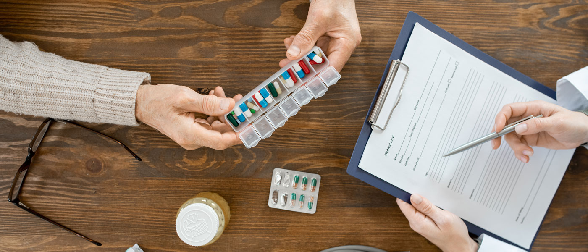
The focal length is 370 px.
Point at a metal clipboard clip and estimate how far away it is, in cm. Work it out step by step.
Pixel: (384, 96)
Edges: (376, 127), (400, 60)
Span in pixels = √((400 - 376)² + (127 - 60)²) = 71 px
Physical span ≈ 8.9 cm
Distance = focal length · physical span / span in pixels = 370 · 8.9 / 71 = 46.4 cm
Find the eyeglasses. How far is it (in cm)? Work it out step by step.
Pixel: (27, 165)
Edges: (27, 211), (74, 123)
Span in pixels = √((74 - 27)² + (211 - 123)²) = 100 px
Physical span ≈ 13.6 cm
Distance = focal length · physical span / span in pixels = 370 · 13.6 / 100 = 50.3 cm
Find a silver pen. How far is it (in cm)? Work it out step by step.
Pixel: (489, 135)
Edges: (442, 156), (542, 114)
Span in pixels = √((542 - 442)² + (156 - 114)²) = 108 px
Physical span ≈ 13.6 cm
Distance = focal length · physical span / span in pixels = 370 · 13.6 / 108 = 46.6 cm
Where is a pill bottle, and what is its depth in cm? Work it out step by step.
Pixel: (202, 219)
Edges: (182, 239), (223, 198)
Span in pixels = √((223 - 182)² + (239 - 198)²) = 58 px
Physical span ≈ 7.2 cm
Distance = focal length · physical span / span in pixels = 370 · 7.2 / 58 = 45.9 cm
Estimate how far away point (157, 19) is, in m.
0.52
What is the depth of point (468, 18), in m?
0.53
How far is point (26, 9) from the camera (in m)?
0.51
